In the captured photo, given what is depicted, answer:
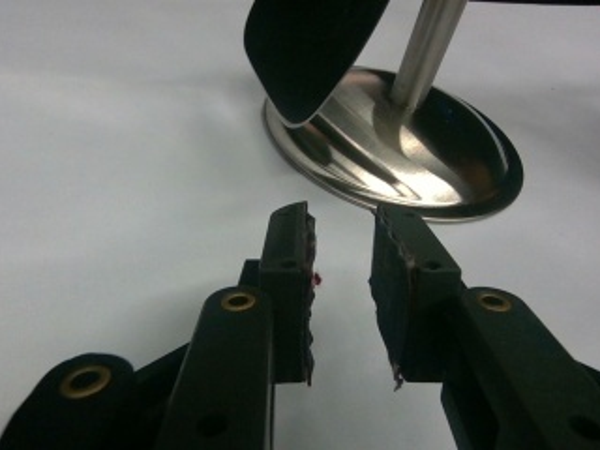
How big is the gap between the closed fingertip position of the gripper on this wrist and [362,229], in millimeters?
68

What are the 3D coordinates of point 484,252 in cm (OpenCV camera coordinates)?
(8.2, 1.2, 18.0)

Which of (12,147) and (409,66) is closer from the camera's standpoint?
(12,147)

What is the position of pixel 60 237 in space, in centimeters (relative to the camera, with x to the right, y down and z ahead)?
(-8.7, 0.4, 14.8)

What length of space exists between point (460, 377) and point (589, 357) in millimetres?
117

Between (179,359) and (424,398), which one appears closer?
(179,359)

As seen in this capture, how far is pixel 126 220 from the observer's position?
0.519 ft

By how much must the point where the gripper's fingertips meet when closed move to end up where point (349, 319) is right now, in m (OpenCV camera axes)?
(0.007, 0.031, 0.033)

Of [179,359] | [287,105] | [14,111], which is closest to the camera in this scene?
[179,359]

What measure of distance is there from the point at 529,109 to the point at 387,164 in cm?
16.3

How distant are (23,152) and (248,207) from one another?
9.9 centimetres

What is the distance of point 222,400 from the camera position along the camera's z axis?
0.052 metres

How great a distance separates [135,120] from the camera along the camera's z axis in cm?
20.3

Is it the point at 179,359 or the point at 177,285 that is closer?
the point at 179,359

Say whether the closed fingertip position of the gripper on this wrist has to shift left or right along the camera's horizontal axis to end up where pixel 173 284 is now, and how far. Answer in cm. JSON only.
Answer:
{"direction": "left", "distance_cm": 5.5}

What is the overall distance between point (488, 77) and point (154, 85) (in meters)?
0.252

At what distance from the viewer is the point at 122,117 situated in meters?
0.204

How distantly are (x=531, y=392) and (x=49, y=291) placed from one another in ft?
0.451

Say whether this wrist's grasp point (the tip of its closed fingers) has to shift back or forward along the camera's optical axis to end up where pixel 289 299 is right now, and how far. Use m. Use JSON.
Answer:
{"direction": "back", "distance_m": 0.036}

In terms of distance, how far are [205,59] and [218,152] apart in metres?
0.098

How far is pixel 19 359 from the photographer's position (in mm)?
116

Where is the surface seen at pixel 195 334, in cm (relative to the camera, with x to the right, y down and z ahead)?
(-1.6, 1.7, 6.4)

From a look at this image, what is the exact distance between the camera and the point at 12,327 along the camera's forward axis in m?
0.122

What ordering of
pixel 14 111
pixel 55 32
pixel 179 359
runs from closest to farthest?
pixel 179 359 → pixel 14 111 → pixel 55 32

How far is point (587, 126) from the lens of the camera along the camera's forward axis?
29.1 cm

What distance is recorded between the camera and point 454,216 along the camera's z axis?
0.189 meters

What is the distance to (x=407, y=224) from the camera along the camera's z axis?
9.2 cm
